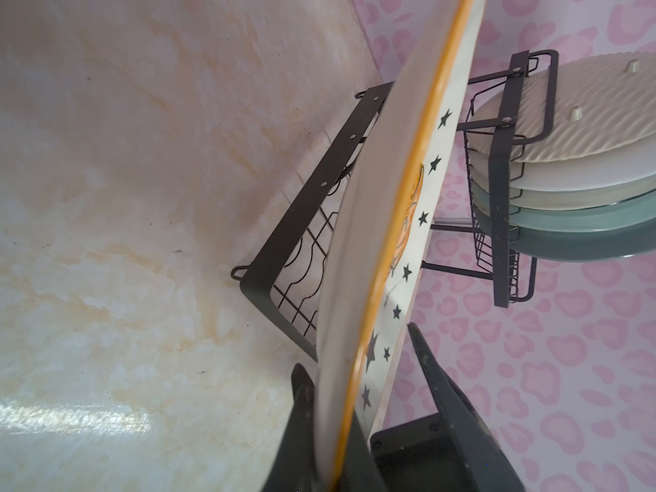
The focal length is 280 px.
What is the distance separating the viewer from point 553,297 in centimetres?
72.1

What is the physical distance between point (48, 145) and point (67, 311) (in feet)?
0.379

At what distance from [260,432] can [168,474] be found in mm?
121

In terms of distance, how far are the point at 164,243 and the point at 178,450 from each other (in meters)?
0.206

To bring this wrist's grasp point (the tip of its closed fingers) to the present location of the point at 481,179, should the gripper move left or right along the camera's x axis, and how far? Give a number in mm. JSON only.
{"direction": "right", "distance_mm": 183}

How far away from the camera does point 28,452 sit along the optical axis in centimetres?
19.5

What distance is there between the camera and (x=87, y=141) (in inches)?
8.17

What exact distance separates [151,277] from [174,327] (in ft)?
0.179

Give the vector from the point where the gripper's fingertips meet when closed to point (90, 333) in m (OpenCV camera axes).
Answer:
(-0.191, 0.016, 0.125)

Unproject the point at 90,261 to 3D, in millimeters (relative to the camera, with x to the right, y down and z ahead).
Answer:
(-191, 11, 216)

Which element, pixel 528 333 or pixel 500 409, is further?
pixel 528 333

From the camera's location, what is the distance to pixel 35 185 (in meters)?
0.188

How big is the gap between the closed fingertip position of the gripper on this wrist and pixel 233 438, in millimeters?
324

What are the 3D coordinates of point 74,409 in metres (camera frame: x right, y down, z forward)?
(-0.204, 0.123, 0.214)

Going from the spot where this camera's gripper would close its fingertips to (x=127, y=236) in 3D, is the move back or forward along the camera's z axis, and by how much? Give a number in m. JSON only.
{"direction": "forward", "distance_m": 0.140}

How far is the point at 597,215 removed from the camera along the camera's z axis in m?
0.271

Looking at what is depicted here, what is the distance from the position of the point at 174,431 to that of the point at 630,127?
49.4 cm

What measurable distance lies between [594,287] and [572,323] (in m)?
0.102

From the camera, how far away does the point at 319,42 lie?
406mm

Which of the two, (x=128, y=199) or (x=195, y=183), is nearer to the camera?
(x=128, y=199)

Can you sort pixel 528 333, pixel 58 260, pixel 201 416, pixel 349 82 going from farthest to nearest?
pixel 528 333
pixel 349 82
pixel 201 416
pixel 58 260

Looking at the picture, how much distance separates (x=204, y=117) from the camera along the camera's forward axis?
279 millimetres

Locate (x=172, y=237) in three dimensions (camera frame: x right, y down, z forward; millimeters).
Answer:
(-152, -8, 264)

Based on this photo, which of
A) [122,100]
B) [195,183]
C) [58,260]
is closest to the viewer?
[58,260]

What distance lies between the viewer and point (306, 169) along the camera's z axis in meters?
0.405

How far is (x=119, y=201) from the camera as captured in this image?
0.745 ft

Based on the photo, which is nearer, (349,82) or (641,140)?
(641,140)
